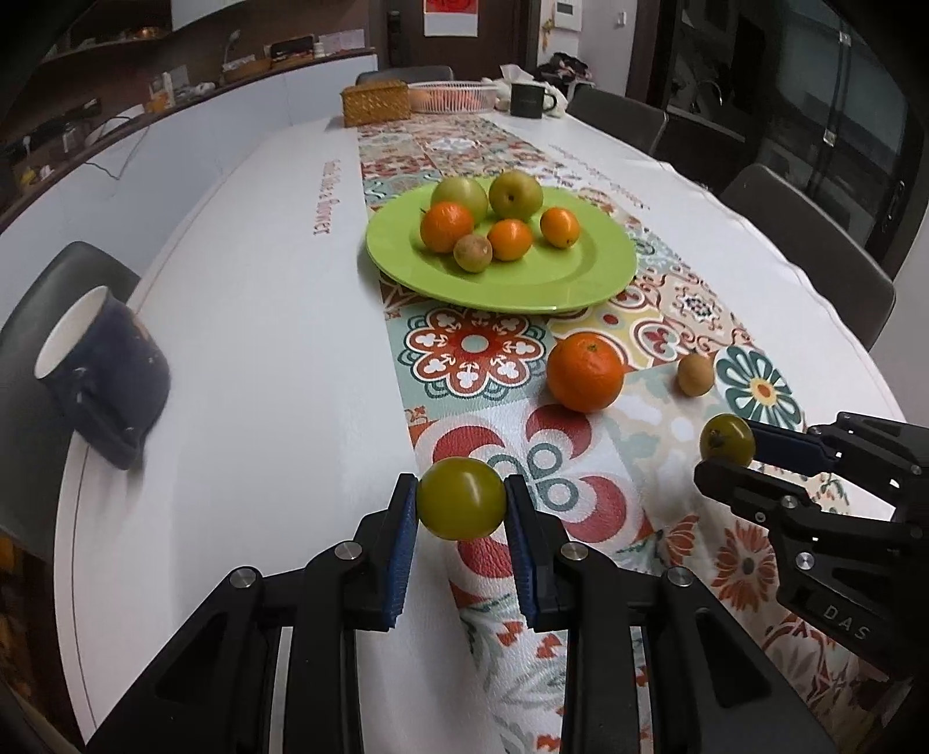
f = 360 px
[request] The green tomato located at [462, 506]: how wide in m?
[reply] 0.027
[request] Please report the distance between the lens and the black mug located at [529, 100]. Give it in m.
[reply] 0.633
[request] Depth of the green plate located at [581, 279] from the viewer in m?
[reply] 0.230
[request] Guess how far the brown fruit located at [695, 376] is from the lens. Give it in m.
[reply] 0.175
